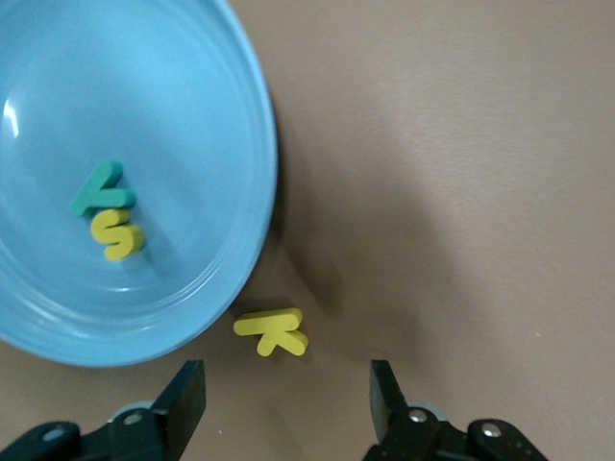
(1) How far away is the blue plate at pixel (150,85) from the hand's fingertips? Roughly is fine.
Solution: My estimate: 148 mm.
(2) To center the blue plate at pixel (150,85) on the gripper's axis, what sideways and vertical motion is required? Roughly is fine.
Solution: It's 65 mm to the left and 131 mm up in the gripper's frame.
